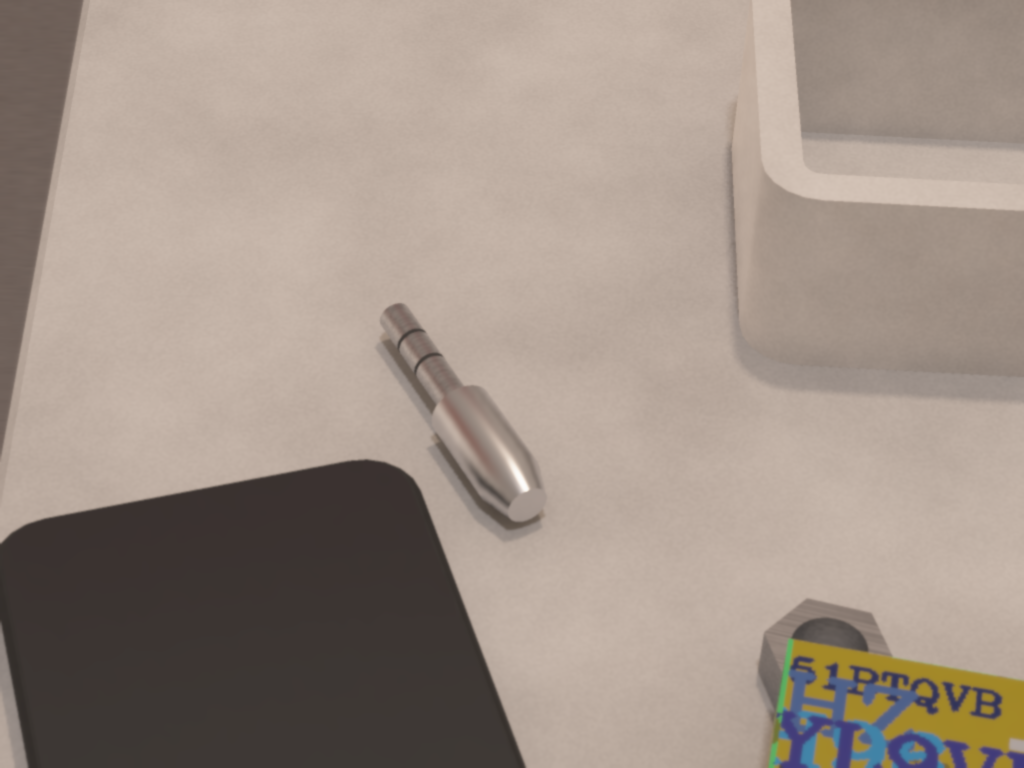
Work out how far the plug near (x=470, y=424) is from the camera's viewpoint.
The plug near (x=470, y=424) sits about 0.416 m away.
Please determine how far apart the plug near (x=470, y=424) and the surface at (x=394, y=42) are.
Roughly 0.137 m in a straight line.
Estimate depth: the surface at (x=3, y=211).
Close to 1.878 m.
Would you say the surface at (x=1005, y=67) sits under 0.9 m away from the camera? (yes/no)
Yes
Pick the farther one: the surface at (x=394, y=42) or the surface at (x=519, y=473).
The surface at (x=394, y=42) is further away.
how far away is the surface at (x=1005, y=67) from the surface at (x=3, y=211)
Straight line: 1.489 m.
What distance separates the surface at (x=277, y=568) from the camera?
Maybe 0.394 m.
